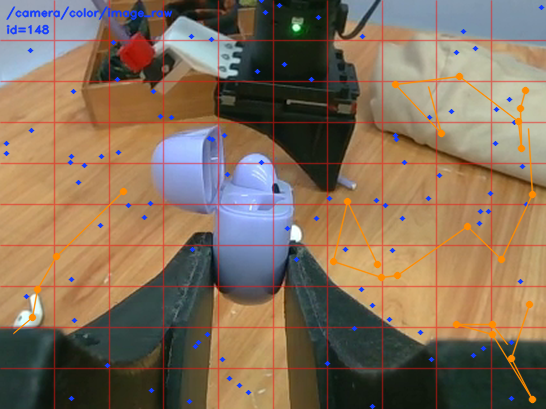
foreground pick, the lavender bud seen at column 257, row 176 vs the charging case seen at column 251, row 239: charging case
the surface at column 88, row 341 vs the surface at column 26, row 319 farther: surface at column 26, row 319
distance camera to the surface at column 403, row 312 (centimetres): 32
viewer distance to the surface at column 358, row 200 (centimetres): 41
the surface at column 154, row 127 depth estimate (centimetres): 52
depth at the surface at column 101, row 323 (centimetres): 8
